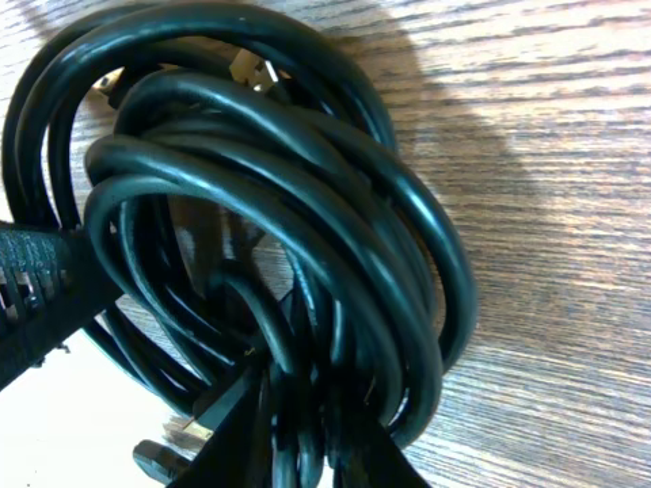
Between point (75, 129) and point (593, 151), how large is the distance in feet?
0.484

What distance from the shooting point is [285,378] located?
3.73 inches

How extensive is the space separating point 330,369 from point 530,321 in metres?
0.044

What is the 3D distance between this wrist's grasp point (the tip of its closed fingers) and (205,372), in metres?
0.040

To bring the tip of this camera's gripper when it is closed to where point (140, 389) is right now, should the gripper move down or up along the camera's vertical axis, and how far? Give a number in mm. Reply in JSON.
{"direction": "down", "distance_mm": 25}

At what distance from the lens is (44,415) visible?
0.762ft

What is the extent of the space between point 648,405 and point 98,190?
0.121 meters

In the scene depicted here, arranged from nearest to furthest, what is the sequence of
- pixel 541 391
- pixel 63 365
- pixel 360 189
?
pixel 360 189 < pixel 541 391 < pixel 63 365

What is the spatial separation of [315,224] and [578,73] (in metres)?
0.052

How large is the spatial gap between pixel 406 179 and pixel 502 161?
0.075 feet

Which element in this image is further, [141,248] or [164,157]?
[141,248]

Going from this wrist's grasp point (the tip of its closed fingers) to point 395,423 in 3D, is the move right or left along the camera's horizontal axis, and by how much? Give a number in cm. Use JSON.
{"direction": "right", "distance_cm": 1.9}

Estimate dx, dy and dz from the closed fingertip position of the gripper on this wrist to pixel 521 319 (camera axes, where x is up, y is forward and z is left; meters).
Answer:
(0.019, 0.001, -0.047)

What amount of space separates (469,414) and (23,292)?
11.5 centimetres

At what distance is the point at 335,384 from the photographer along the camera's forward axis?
3.56 inches

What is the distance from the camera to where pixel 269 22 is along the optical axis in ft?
0.268

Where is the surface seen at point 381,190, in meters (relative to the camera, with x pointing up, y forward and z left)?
(0.010, 0.080, -0.010)

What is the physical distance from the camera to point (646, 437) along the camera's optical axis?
0.091 m

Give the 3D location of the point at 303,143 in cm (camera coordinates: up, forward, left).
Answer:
(1.7, 7.5, 0.4)

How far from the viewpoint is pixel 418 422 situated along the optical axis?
8.9cm

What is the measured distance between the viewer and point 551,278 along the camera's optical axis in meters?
0.090

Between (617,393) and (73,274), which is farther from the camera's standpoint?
(73,274)

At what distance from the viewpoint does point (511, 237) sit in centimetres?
9.1

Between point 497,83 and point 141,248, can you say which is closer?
point 497,83

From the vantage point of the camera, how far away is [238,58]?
3.56 inches

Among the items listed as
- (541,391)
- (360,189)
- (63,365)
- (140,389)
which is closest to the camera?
(360,189)

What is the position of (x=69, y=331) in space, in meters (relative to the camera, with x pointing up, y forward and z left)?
(-0.024, 0.114, 0.069)
